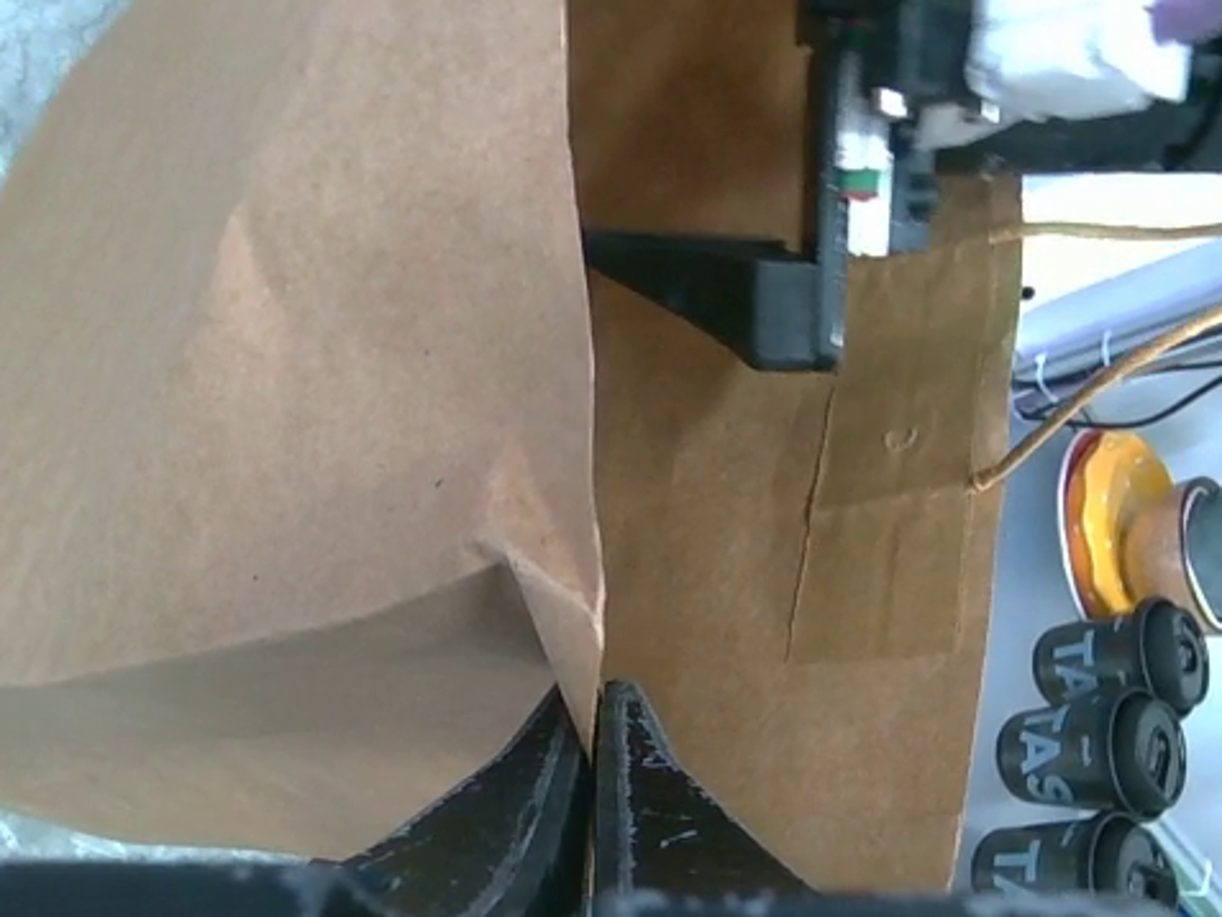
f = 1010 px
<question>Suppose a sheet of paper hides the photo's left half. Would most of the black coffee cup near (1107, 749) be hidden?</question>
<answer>no</answer>
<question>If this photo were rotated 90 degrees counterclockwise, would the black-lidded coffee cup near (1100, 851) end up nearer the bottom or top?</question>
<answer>top</answer>
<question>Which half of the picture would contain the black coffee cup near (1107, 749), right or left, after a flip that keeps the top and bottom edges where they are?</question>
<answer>left</answer>
